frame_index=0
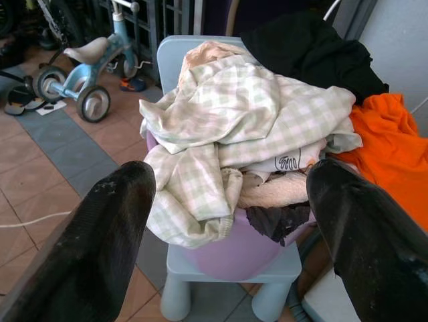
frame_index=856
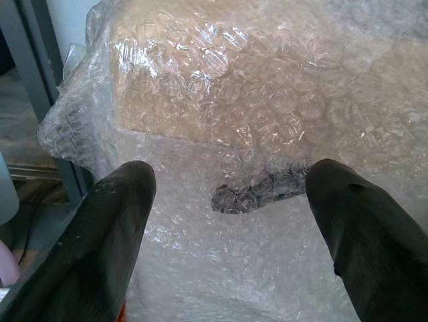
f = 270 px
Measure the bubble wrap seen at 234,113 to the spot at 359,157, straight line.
5.8cm
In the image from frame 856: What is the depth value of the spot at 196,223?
15.0cm
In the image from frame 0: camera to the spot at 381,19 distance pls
76.4cm
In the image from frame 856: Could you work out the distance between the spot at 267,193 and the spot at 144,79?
7.6cm
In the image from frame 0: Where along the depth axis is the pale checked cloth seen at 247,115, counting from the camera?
34.8cm
